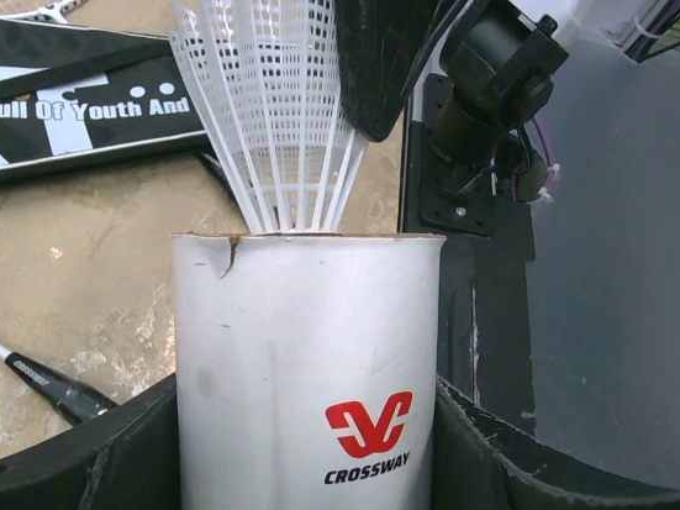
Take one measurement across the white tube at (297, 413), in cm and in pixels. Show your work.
Real span: about 5.5 cm
Opposite edges: (179, 413), (432, 413)
Span in the image = 432 - 179 = 253 px
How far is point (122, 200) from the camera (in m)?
0.38
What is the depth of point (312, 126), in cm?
10.9
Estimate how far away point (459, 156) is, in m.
0.44
